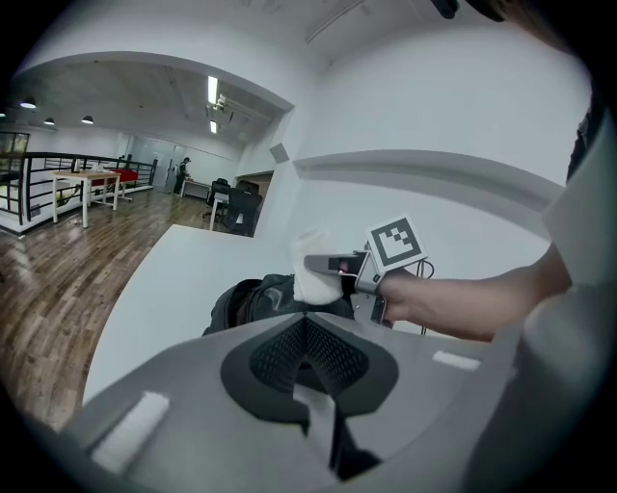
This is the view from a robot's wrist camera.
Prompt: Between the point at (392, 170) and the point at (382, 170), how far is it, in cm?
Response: approx. 7.5 cm

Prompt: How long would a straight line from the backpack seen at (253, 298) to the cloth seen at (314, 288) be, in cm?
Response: approx. 15.5 cm

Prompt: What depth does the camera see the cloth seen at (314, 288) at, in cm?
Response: approx. 25.5 cm

